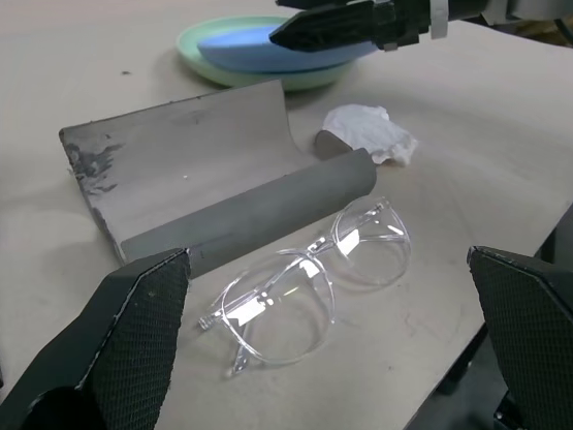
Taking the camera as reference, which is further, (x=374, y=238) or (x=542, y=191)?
(x=542, y=191)

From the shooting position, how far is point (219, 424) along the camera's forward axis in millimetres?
151

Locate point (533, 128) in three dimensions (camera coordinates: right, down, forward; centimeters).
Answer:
(21.6, -7.6, 35.0)

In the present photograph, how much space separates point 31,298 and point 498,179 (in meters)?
0.296

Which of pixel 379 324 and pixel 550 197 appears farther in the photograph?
pixel 550 197

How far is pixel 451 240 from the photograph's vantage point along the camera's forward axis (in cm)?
23.6

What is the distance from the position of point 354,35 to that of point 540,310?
0.263m

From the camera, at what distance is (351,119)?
0.282 meters

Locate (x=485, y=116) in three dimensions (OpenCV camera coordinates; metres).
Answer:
(0.181, -0.089, 0.364)

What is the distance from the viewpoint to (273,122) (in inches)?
11.62

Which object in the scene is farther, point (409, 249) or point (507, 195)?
point (507, 195)

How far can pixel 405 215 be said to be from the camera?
0.251 metres

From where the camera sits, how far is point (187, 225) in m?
0.195

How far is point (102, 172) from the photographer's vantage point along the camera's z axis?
0.782ft

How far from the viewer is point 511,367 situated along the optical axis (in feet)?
0.259

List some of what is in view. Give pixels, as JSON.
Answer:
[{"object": "glasses", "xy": [306, 286]}]

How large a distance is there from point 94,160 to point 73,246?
50 millimetres

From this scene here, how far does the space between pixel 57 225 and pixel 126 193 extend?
1.64 inches
